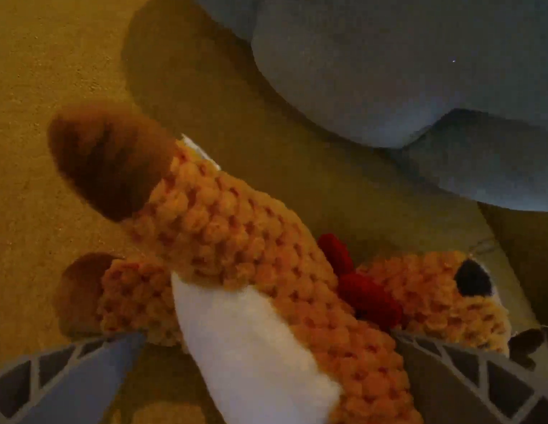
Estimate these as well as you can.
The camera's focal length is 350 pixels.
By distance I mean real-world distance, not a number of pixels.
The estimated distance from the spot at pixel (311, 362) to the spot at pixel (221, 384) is 1 inch.
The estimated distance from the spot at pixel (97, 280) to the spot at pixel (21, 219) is 2 inches.
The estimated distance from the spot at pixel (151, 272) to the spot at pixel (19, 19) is 10 inches.
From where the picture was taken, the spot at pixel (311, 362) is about 3 inches away.
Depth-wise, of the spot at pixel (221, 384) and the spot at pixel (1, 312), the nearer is the spot at pixel (221, 384).
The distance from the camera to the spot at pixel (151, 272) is 4 inches.
